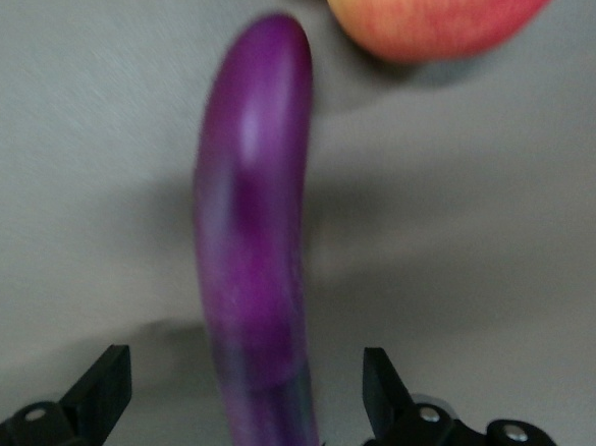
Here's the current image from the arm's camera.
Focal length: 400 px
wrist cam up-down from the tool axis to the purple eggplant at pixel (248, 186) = 7.1 cm up
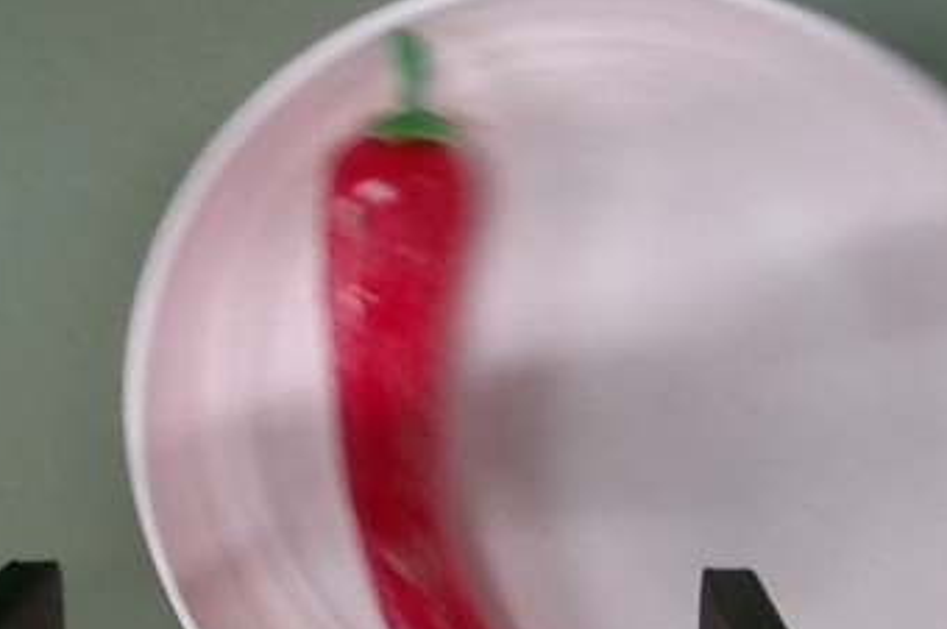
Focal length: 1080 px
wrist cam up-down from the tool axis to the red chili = 5.6 cm up
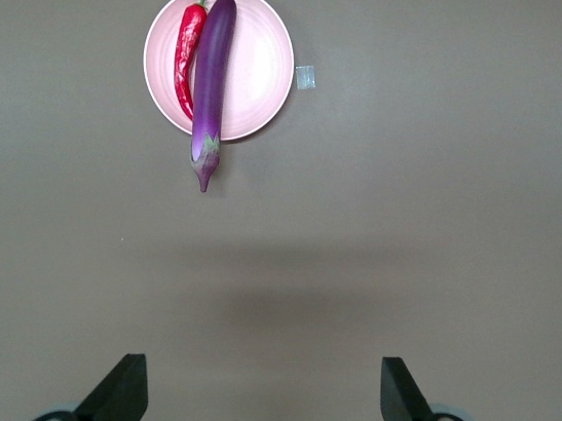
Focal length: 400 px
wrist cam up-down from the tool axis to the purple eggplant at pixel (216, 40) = 24.9 cm up
